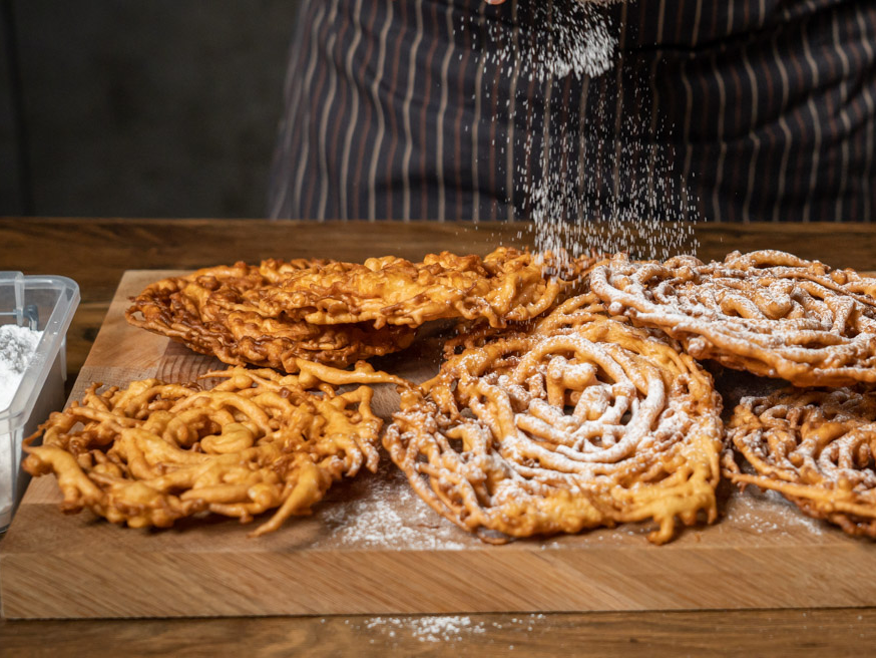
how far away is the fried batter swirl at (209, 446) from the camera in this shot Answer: 70.9 centimetres
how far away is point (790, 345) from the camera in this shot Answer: 72.3 centimetres
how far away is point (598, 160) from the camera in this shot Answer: 100.6 centimetres
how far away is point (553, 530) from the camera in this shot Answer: 67.6 centimetres
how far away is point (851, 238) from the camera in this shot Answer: 101.2 centimetres
